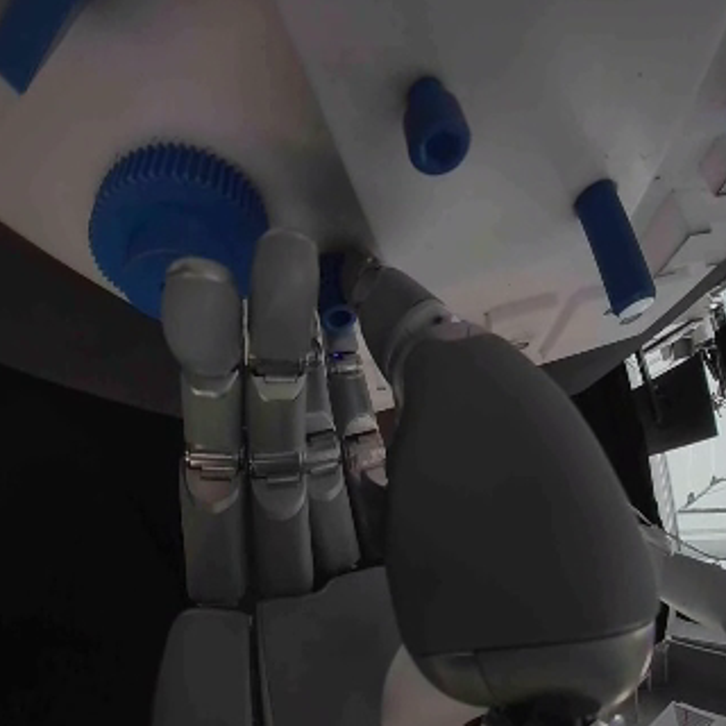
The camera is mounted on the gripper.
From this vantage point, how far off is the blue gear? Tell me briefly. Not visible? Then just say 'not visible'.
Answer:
Looking through the camera, the blue gear is about 76 mm away.
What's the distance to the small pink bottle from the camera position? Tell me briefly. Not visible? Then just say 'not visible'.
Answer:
not visible
